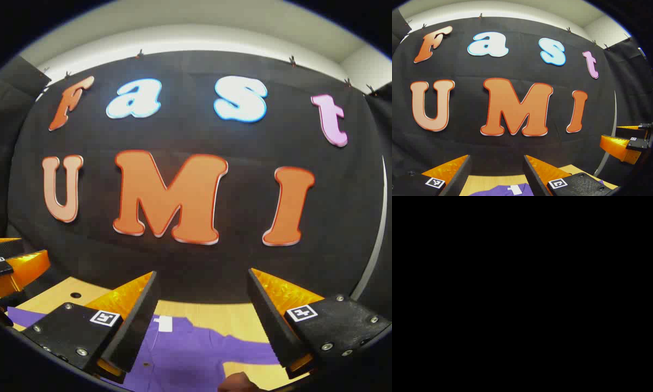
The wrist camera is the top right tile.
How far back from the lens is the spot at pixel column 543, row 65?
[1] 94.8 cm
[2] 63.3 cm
[2] 63.3 cm
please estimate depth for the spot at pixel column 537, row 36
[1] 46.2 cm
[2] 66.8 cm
[2] 66.8 cm
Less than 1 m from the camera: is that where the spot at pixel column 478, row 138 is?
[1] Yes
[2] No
[1] Yes
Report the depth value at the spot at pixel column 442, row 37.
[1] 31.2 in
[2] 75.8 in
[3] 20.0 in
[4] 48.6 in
[3] 20.0 in
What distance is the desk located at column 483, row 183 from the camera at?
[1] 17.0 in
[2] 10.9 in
[1] 17.0 in
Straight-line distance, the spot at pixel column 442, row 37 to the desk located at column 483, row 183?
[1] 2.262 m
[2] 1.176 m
[2] 1.176 m
